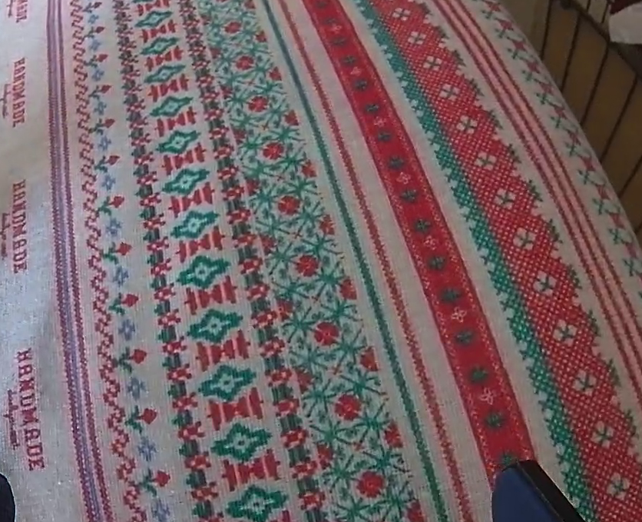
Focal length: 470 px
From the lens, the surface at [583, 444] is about 13.8 cm away.
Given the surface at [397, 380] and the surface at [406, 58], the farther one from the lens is the surface at [406, 58].
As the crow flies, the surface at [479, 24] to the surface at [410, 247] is 10.2 cm.
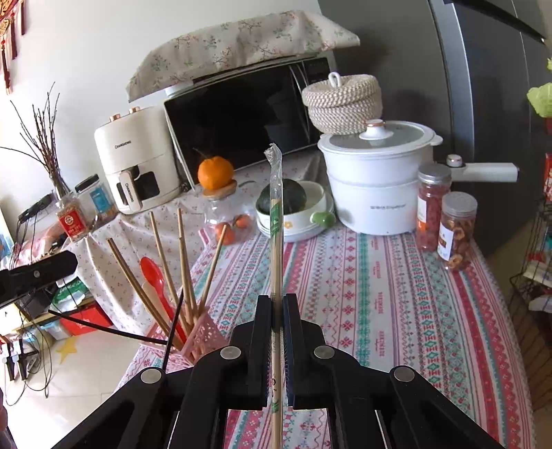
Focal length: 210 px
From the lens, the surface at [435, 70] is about 44.2 cm away.
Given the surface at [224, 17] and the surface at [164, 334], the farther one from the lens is the surface at [224, 17].
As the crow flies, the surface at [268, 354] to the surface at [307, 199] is 48.8 cm.
